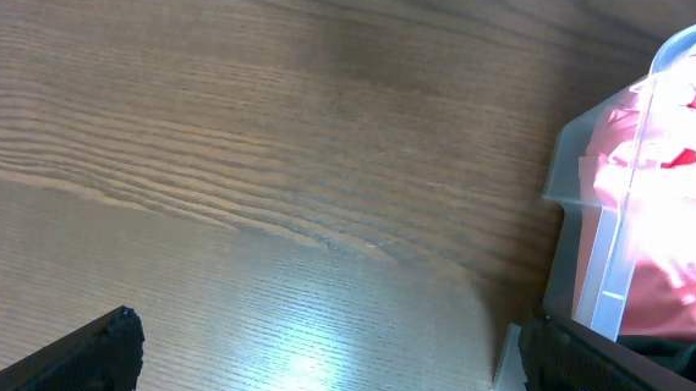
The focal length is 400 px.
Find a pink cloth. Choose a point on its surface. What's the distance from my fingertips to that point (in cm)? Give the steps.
Where the fingertips would meet: at (317, 327), depth ~ 9.5 cm
Pink cloth: at (668, 185), depth ~ 21.2 cm
Ahead = object depth - fingertip depth = 21.2 - 9.5 = 11.7 cm
Right of the fingertips ~ 18.9 cm
Down from the fingertips ~ -3.5 cm
Distance = sqrt(ahead**2 + right**2 + down**2) = sqrt(11.7**2 + 18.9**2 + (-3.5)**2) = 22.5 cm
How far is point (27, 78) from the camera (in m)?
0.37
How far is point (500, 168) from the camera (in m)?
0.32
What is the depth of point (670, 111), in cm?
19.4
